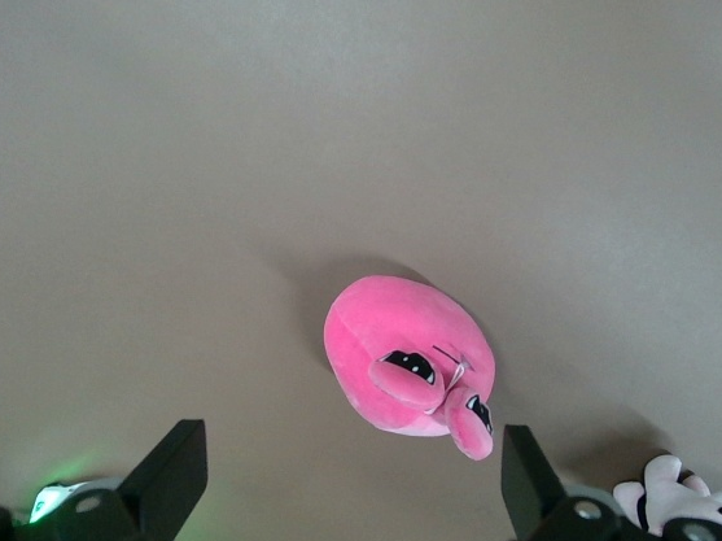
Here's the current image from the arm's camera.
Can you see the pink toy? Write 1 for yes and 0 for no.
1
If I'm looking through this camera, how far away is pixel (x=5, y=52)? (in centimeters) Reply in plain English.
About 53.5 cm.
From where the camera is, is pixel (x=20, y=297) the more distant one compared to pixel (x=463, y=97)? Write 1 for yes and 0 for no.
1
